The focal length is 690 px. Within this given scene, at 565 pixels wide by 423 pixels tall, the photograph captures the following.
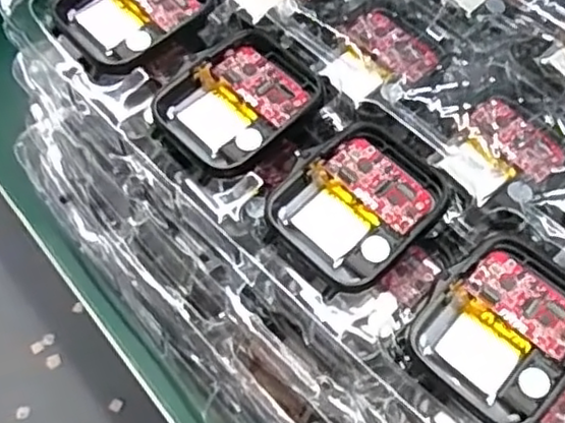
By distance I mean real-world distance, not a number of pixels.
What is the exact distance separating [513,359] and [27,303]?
97.9 cm

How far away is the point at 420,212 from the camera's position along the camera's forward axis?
18.4 cm

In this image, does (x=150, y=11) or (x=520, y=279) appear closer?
(x=520, y=279)

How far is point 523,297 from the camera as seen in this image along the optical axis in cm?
16.9

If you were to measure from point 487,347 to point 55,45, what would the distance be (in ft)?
0.525

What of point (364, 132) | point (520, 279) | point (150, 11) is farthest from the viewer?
point (150, 11)

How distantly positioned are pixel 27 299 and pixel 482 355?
3.206 ft

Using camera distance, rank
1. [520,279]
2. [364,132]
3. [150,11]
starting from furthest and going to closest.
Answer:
[150,11] > [364,132] > [520,279]

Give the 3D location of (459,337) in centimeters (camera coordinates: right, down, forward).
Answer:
(4.4, 3.1, 16.8)

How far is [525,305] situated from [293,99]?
0.089 m

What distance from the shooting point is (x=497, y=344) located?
0.166 metres

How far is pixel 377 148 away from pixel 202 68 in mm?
59

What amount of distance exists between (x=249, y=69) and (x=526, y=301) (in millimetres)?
105

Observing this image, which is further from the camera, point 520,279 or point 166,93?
point 166,93

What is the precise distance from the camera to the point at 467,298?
0.172 metres

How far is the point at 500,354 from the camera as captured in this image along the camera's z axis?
16.5 cm

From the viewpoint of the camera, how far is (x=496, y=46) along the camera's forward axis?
208 millimetres

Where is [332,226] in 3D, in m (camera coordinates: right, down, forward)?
(0.014, 0.004, 0.185)

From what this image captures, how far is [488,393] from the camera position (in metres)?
0.160

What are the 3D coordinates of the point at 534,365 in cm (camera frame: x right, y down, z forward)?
(6.1, 3.7, 16.0)

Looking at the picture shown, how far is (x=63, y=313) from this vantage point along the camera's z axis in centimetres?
103.5

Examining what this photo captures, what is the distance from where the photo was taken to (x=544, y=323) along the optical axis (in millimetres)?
165
